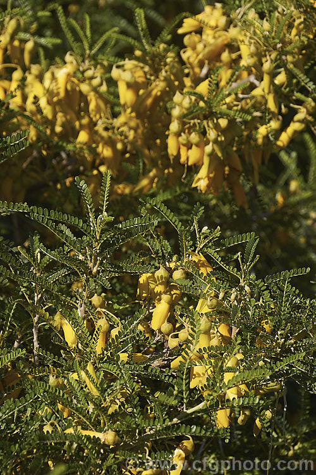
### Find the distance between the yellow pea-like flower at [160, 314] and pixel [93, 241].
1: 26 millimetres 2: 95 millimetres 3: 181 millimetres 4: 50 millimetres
2

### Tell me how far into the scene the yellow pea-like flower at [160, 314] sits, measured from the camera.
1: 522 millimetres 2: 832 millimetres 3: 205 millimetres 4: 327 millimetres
2

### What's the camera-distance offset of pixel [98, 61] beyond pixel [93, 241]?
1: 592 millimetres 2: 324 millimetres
2

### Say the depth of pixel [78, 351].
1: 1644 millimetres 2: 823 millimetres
2

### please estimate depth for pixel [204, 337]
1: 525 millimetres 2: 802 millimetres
2

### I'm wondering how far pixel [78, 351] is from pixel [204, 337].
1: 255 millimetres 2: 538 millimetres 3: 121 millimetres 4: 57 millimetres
3

